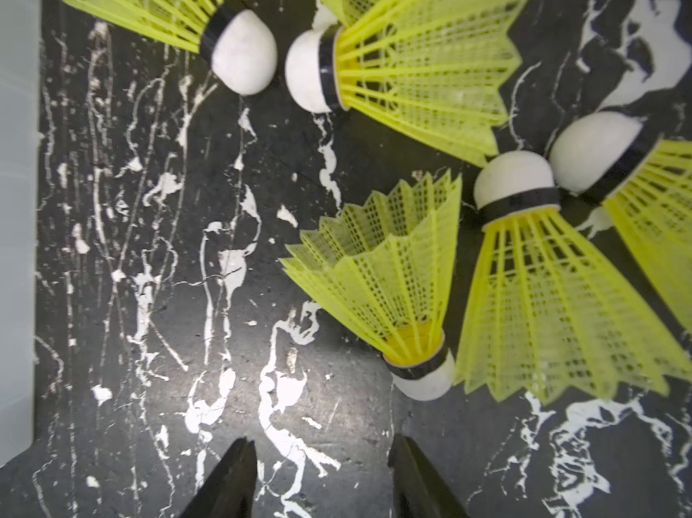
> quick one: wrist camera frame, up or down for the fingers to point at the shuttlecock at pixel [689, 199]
up
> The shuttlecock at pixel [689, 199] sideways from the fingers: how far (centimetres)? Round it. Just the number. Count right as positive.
+11
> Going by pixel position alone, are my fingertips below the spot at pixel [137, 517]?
no
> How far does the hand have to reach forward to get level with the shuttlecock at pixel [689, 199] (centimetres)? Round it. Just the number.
4
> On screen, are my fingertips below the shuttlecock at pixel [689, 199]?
yes
